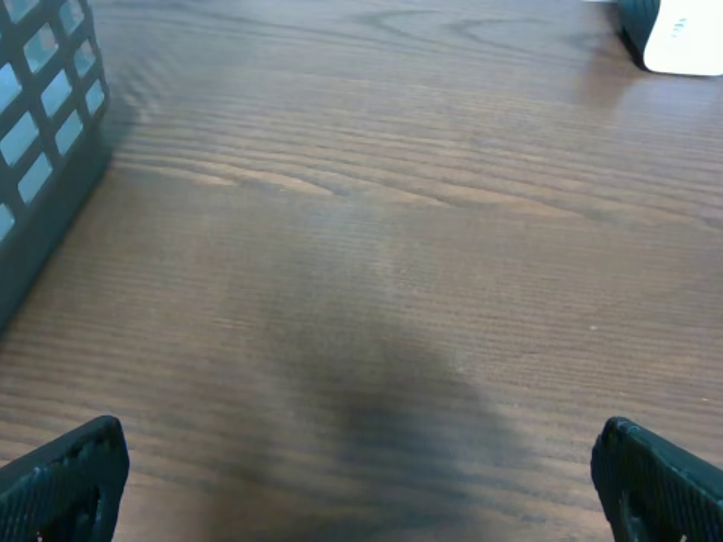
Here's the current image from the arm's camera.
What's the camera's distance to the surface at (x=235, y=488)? About 0.195 m from the camera.
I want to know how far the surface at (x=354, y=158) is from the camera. Estimated at 0.331 m.
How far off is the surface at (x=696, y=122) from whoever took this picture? The depth is 0.391 m.
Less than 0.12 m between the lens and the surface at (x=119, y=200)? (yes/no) No.
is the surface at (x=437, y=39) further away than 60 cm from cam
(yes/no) No.
